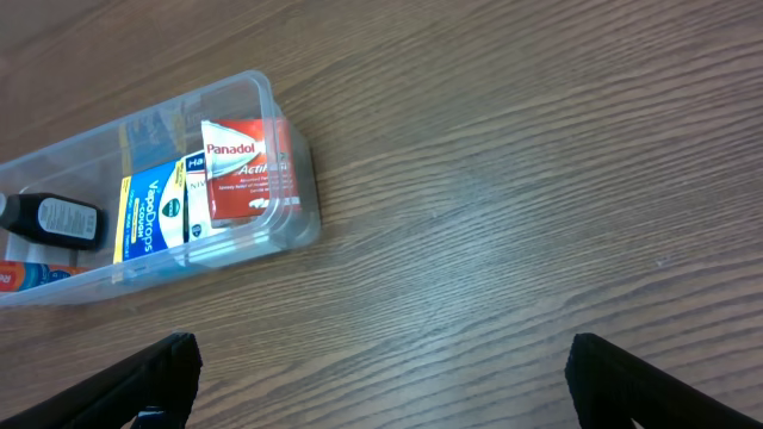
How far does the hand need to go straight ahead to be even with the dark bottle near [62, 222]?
About 28 centimetres.
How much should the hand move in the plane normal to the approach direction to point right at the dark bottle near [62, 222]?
Move 32 centimetres left and 10 centimetres down.
